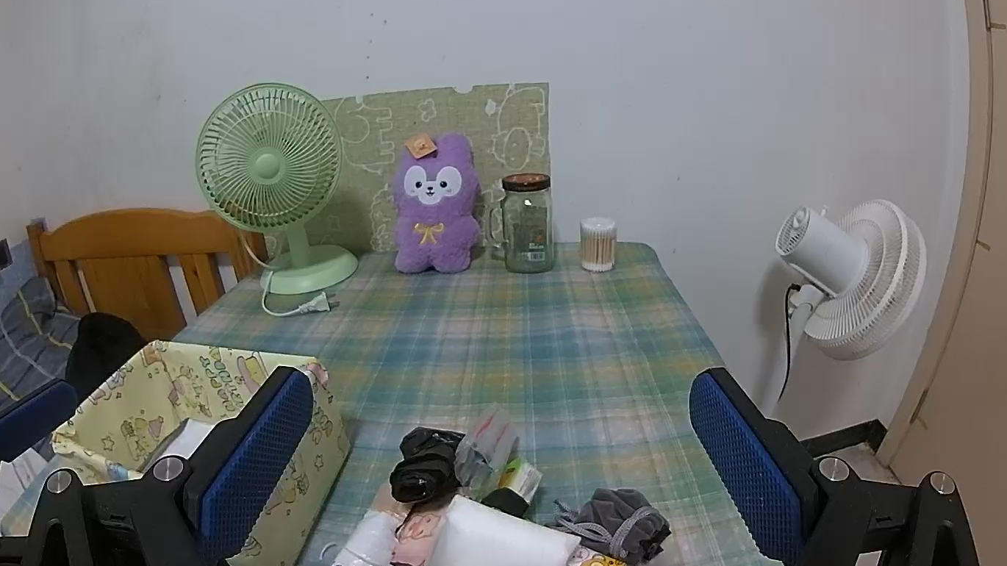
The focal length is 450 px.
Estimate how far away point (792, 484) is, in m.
0.059
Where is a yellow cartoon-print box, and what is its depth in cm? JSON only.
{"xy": [167, 384], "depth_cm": 32.7}
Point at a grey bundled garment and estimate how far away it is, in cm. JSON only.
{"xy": [617, 524], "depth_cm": 23.5}
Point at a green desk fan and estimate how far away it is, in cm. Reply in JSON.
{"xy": [270, 145], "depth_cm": 54.7}
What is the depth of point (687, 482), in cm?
28.9
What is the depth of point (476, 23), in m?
0.674
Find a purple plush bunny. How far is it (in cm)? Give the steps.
Pixel: (433, 189)
Endpoints: (432, 154), (440, 271)
Size in pixels = sqrt((440 - 432)**2 + (271 - 154)**2) = 117 px
Actual size ~ 18.4 cm
Distance = focal length * actual size / size in pixels = 450 * 18.4 / 117 = 70.8 cm
